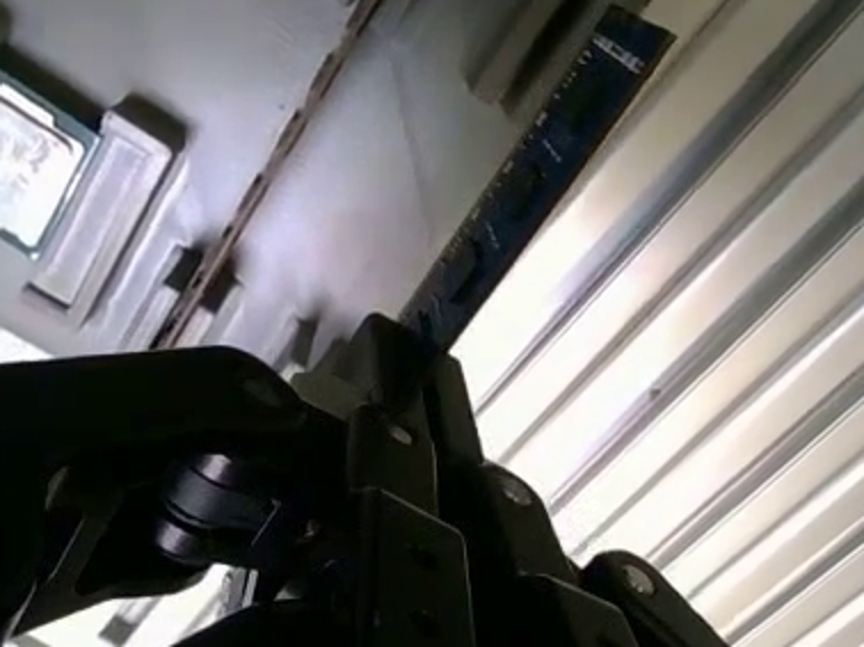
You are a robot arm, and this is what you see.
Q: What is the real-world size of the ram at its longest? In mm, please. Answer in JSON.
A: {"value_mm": 57}
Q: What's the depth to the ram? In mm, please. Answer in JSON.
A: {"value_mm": 135}
